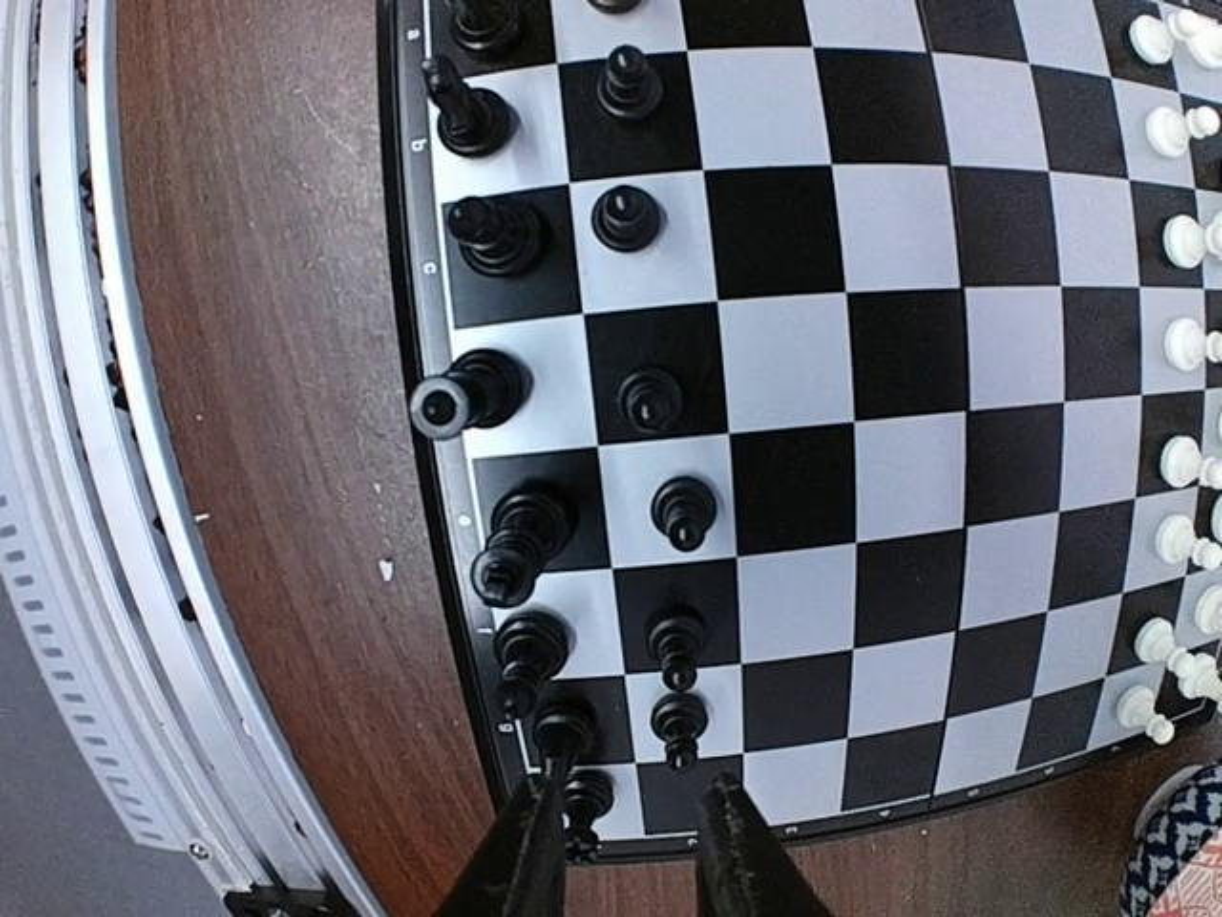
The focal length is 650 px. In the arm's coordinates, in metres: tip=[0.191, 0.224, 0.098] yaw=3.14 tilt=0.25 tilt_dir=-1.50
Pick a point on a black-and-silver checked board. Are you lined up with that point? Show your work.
Black-and-silver checked board: at (905, 291)
Where the gripper would land: (634, 618)
Offset right in the picture ~ 0.068 m
Offset up in the picture ~ 0.083 m
Picture right, in the arm's axes = (cos(yaw), sin(yaw)) = (cos(3.14), sin(3.14)) = (-1.000, 0.002)
Picture up, in the arm's axes = (-sin(yaw), cos(yaw)) = (-0.002, -1.000)
Move = offset right * picture right + offset up * picture up = 0.068 * (-1.000, 0.002) + 0.083 * (-0.002, -1.000) = (-0.068, -0.083) m
Goal = tip + move = (0.191, 0.224) + (-0.068, -0.083) = (0.123, 0.141) m
Length of the move = sqrt((-0.068)**2 + (-0.083)**2) = 0.107 m
Lined up (within 0.02 m)? 0.107 >= 0.02, so no
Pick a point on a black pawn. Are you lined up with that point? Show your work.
Black pawn: at (631, 85)
Where the gripper would land: (634, 618)
Offset right in the picture ~ 0.002 m
Offset up in the picture ~ 0.126 m
Picture right, in the arm's axes = (cos(yaw), sin(yaw)) = (cos(3.14), sin(3.14)) = (-1.000, 0.002)
Picture up, in the arm's axes = (-sin(yaw), cos(yaw)) = (-0.002, -1.000)
Move = offset right * picture right + offset up * picture up = 0.002 * (-1.000, 0.002) + 0.126 * (-0.002, -1.000) = (-0.002, -0.126) m
Goal = tip + move = (0.191, 0.224) + (-0.002, -0.126) = (0.189, 0.098) m
Length of the move = sqrt((-0.002)**2 + (-0.126)**2) = 0.126 m
Lined up (within 0.02 m)? 0.126 >= 0.02, so no
